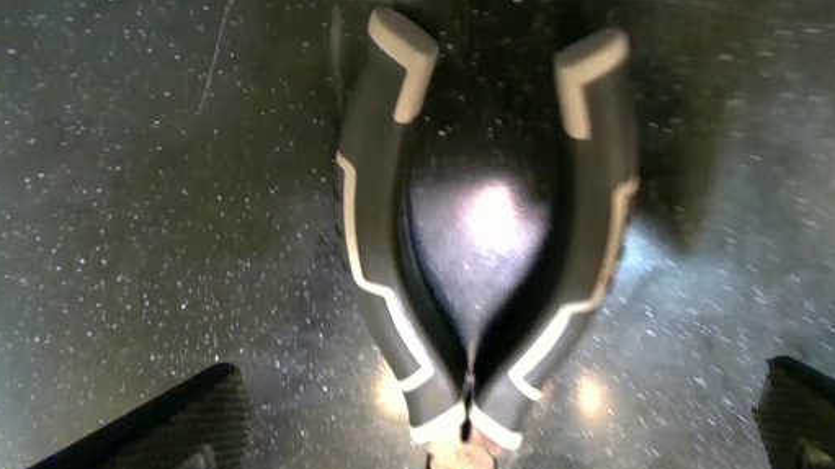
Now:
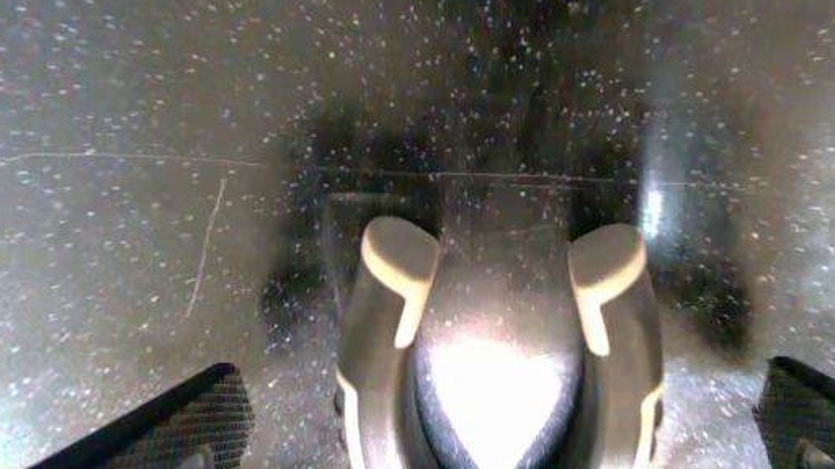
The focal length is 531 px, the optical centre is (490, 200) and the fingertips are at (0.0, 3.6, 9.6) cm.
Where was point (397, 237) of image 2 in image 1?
[401, 21]
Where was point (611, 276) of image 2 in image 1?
[595, 55]
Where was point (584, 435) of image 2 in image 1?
[559, 238]
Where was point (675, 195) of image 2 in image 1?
[656, 11]
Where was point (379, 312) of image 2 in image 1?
[381, 82]
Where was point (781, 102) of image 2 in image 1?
out of view
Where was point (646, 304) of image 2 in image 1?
[623, 97]
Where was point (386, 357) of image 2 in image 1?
[385, 133]
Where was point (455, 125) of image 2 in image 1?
out of view
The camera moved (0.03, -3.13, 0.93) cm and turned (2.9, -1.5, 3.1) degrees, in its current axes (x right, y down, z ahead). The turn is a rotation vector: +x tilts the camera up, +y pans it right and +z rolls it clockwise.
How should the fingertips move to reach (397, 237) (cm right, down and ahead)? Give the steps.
Same point in image 1: (401, 21)
Lens distortion: small
Corrected for the turn = (401, 21) rotated by (-2.9, 1.5, -3.1) degrees = (408, 56)
Disparity in y = 56 − 237 = -181 px
Pixels from centre = 56 − 200 = -144 px
Depth = (focal length × move down − pixels from centre × move ahead) / disparity = (531 × (-3.13) − (-144) × 0.93) / (-181) = (-1662.03 − (-133.92)) / (-181) = -1528.11 / (-181) = 8.4 cm
Right of the camera = (x − centre x) × depth / focal length = (397 − 490) × 8.4 / 531 = -1.5 cm
Down from the camera = (y − centre y) × depth / focal length = (237 − 200) × 8.4 / 531 = 0.6 cm
Offset = (right, down, depth) − fingertips = (-1.5, 0.6, 8.4) − (0.0, 3.6, 9.6) = (-1.5, -3.0, -1.2) cm
Between the fingers? no
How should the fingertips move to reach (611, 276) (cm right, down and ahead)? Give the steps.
Same point in image 1: (595, 55)
Lens distortion: small
Corrected for the turn = (595, 55) rotated by (-2.9, 1.5, -3.1) degrees = (601, 77)
Disparity in y = 77 − 276 = -199 px
Pixels from centre = 77 − 200 = -123 px
Depth = (focal length × move down − pixels from centre × move ahead) / disparity = (531 × (-3.13) − (-123) × 0.93) / (-199) = (-1662.03 − (-114.39)) / (-199) = -1547.64 / (-199) = 7.8 cm
Right of the camera = (x − centre x) × depth / focal length = (611 − 490) × 7.8 / 531 = 1.8 cm
Down from the camera = (y − centre y) × depth / focal length = (276 − 200) × 7.8 / 531 = 1.1 cm
Offset = (right, down, depth) − fingertips = (1.8, 1.1, 7.8) − (0.0, 3.6, 9.6) = (1.8, -2.5, -1.8) cm
Between the fingers? no
